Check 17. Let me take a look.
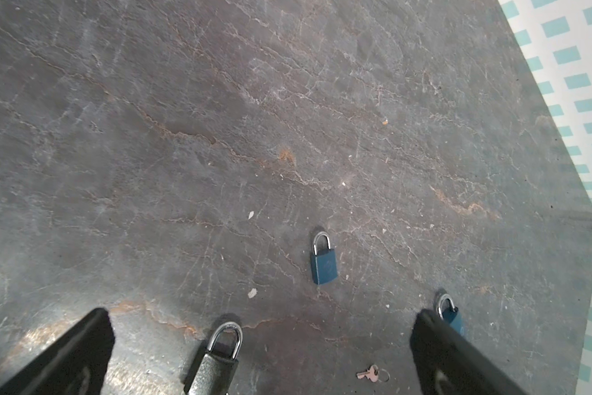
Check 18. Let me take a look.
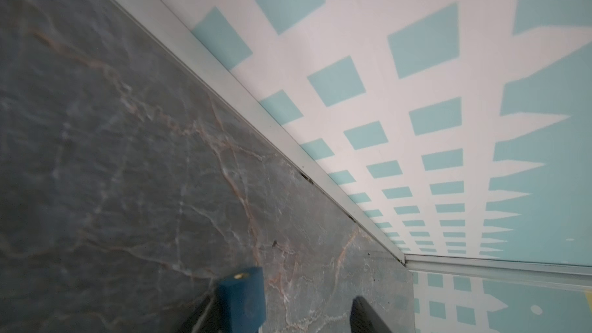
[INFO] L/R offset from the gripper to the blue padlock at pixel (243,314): left by 1.7 centimeters
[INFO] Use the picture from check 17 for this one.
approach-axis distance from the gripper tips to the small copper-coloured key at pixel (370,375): 11.9 centimeters
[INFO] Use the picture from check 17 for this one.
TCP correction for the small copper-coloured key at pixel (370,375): right by 11.5 centimeters and down by 23.9 centimeters
